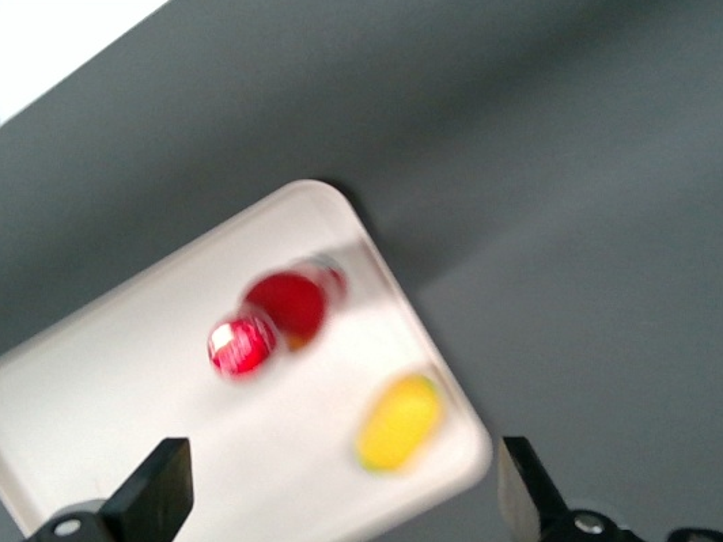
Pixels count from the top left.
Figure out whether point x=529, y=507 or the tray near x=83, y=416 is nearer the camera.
point x=529, y=507
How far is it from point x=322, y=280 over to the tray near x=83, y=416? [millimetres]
232
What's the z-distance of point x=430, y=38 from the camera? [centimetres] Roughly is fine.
39
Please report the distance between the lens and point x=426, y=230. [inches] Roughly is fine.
16
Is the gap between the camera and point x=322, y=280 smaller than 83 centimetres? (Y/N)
Y
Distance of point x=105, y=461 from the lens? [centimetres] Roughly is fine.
43
